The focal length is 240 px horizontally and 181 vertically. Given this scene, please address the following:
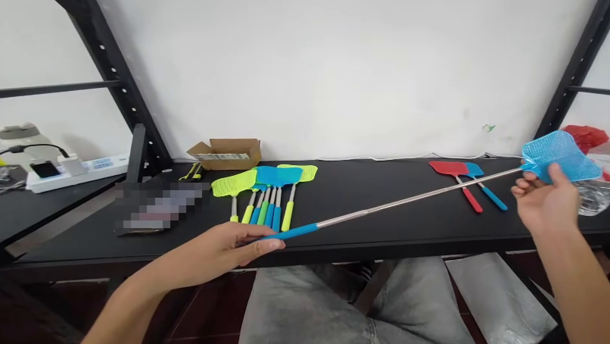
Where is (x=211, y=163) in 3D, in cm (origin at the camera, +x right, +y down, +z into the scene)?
(-23.6, -3.7, 72.5)

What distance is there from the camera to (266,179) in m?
0.636

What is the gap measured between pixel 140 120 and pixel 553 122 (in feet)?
3.830

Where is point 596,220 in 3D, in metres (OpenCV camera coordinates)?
(0.680, 0.158, 0.441)

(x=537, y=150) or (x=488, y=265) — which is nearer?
(x=537, y=150)

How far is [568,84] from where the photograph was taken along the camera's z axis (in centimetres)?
48.0

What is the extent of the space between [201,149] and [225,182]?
0.674 feet

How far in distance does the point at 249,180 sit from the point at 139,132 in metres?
0.344

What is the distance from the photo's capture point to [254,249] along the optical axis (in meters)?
0.326

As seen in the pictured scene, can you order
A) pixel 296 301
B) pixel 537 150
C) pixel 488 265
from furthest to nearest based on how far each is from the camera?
pixel 488 265
pixel 296 301
pixel 537 150

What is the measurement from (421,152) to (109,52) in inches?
33.07

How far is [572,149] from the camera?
0.919 ft

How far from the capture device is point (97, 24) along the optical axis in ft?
1.877

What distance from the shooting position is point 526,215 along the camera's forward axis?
0.292 m

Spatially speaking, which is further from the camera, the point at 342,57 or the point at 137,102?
the point at 137,102

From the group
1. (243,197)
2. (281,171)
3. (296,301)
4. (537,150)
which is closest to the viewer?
(537,150)

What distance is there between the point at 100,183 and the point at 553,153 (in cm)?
92.7

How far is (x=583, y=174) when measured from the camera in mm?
282

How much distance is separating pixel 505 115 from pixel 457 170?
0.938 ft

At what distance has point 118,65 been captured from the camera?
0.643 meters

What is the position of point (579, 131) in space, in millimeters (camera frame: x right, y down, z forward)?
(830, -156, 544)

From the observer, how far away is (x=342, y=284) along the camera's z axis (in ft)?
2.892

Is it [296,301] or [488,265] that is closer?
[296,301]
